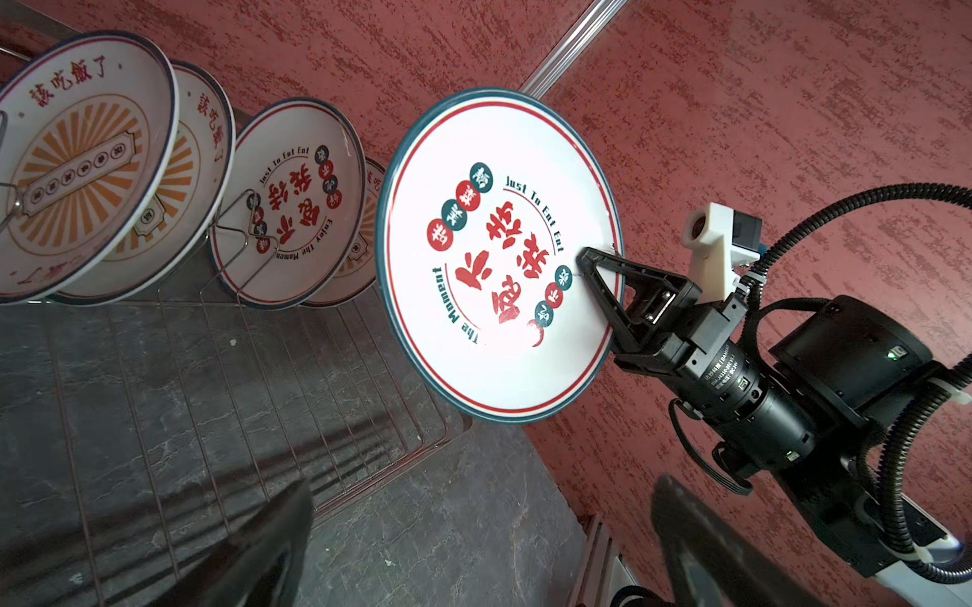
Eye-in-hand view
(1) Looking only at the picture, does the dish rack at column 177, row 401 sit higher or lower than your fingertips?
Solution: higher
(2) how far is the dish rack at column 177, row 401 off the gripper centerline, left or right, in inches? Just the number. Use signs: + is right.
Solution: -10
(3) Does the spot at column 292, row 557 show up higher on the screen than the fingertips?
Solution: no
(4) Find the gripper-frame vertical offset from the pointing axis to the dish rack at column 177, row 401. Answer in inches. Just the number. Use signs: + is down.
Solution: 4
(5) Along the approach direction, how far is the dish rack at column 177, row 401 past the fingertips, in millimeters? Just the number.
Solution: 146
